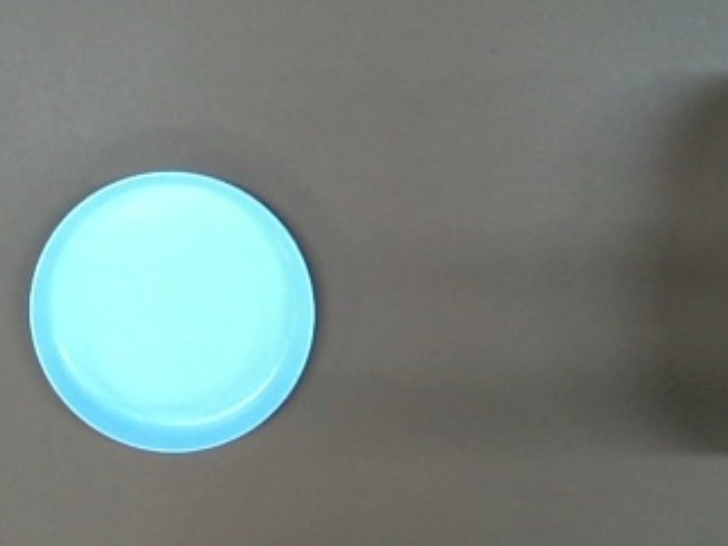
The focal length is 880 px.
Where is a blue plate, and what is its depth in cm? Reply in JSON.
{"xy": [168, 311], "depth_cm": 59.1}
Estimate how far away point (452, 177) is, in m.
0.579
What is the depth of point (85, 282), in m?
0.586
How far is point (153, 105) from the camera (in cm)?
57.1
